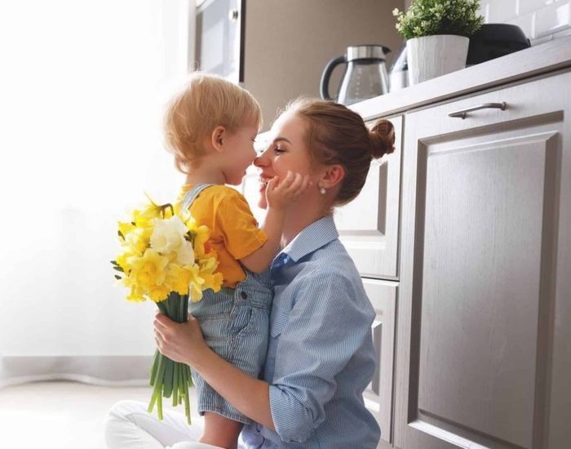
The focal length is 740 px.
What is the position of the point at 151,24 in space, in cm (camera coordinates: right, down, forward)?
(-59, -88, 324)

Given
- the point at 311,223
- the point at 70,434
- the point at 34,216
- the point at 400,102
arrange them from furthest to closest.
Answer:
the point at 34,216 > the point at 70,434 > the point at 400,102 > the point at 311,223

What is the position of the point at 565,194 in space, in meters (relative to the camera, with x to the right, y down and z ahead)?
(0.49, -0.05, 1.28)

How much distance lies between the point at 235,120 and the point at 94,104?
1.85 m

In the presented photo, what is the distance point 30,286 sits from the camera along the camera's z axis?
3186mm

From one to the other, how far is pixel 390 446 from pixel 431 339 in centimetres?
35

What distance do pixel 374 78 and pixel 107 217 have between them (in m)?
1.50

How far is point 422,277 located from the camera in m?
1.68

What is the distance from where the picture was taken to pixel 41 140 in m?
3.16

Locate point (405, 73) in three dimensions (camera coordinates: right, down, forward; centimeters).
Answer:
(33, -42, 205)

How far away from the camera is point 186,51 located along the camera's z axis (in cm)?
324

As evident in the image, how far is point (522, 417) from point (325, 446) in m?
0.39

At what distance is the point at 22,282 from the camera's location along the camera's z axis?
3.17 metres

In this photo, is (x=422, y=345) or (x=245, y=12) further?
(x=245, y=12)

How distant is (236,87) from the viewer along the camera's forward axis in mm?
1555

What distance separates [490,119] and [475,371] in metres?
0.51

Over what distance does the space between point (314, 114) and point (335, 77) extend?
4.17 ft

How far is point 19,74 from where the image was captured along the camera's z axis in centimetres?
312

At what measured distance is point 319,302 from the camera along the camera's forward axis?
4.03 ft

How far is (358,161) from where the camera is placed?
1.49 metres

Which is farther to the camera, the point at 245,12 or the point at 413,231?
the point at 245,12

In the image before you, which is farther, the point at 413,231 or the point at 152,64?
the point at 152,64

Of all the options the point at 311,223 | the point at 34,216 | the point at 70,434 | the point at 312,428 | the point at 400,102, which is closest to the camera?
the point at 312,428
